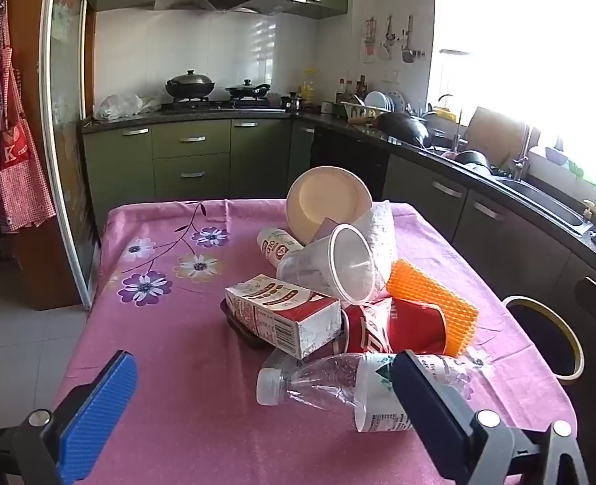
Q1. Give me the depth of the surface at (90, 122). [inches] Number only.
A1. 54.1

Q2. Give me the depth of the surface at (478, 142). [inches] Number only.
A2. 48.8

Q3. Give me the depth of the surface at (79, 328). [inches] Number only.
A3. 42.9

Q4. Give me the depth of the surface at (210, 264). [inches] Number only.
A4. 16.5

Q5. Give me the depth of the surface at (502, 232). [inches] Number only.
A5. 31.2

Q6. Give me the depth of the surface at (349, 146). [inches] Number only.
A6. 55.3

